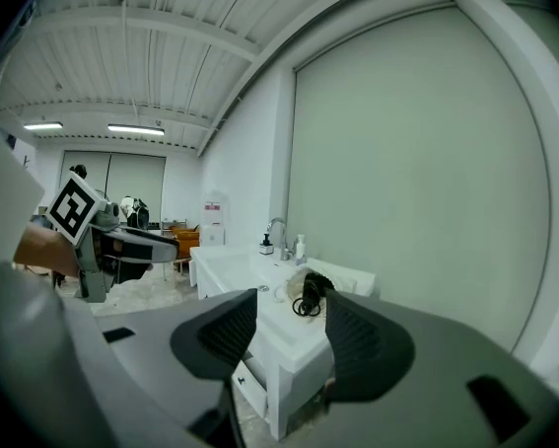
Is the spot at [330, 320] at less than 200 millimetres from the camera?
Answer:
yep
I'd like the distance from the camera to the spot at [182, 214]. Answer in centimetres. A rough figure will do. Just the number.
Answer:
432
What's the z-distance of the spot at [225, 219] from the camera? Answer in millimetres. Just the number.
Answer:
2036
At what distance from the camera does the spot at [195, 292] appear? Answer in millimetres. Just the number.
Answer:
1811
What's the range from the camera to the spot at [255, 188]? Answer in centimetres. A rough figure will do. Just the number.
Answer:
133
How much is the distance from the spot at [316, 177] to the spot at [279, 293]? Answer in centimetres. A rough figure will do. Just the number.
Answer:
80
